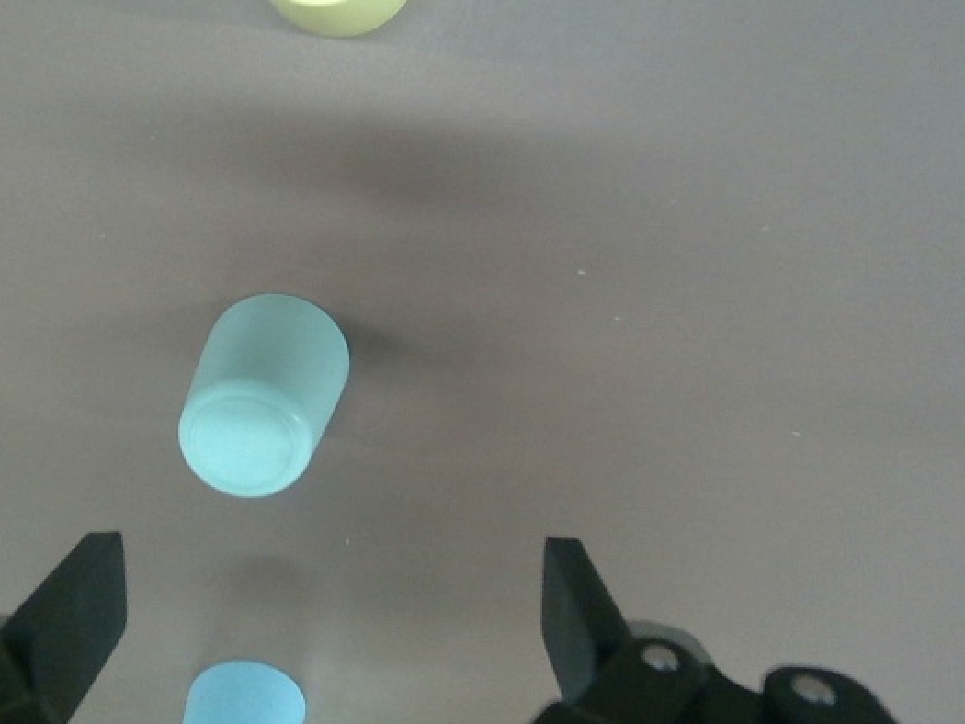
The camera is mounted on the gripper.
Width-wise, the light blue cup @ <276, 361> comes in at 2.4 inches.
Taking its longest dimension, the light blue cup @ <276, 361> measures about 4.0 inches.
